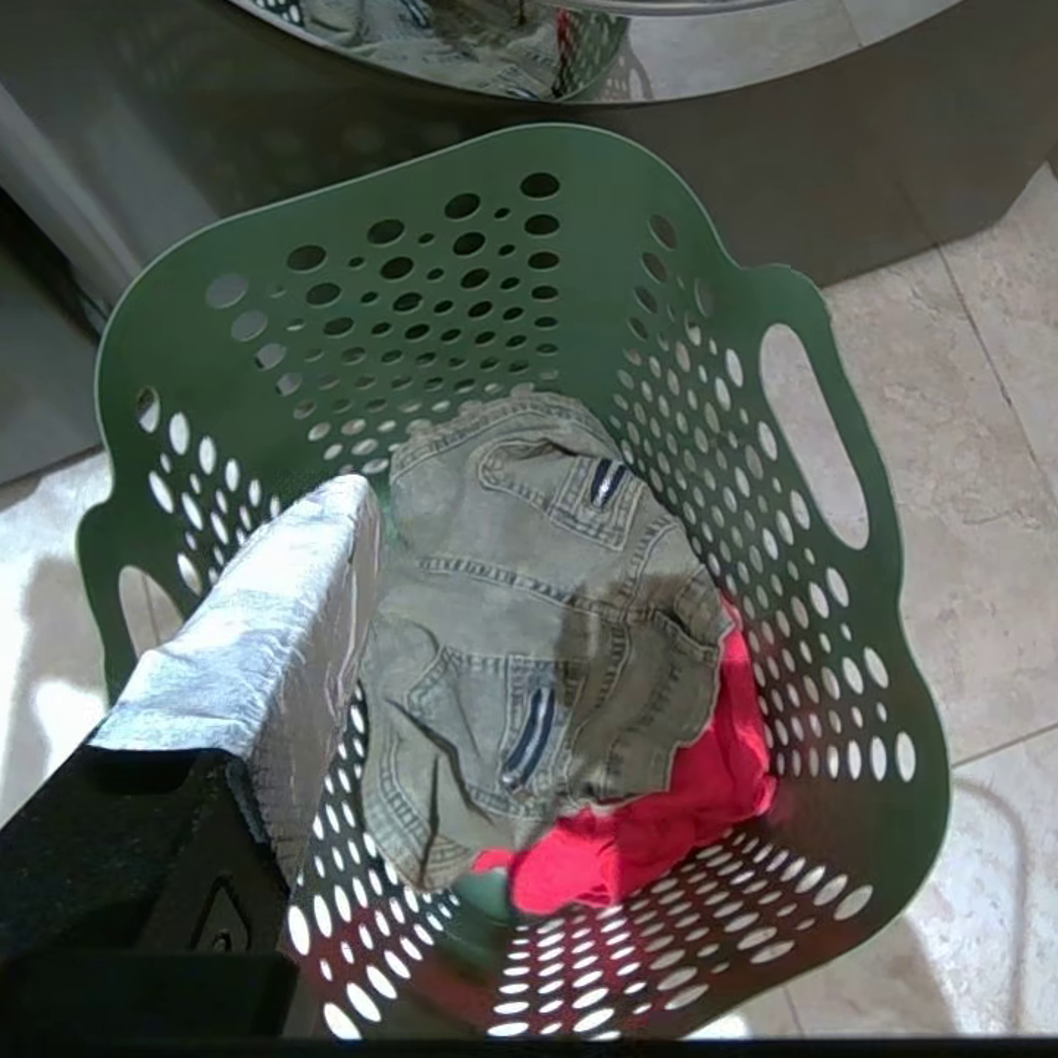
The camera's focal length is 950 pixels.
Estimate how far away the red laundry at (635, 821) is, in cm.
59.1
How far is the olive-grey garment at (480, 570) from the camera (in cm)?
60.9
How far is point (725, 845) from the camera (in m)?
0.58
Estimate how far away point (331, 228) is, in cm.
44.5
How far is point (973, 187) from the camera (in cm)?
68.4
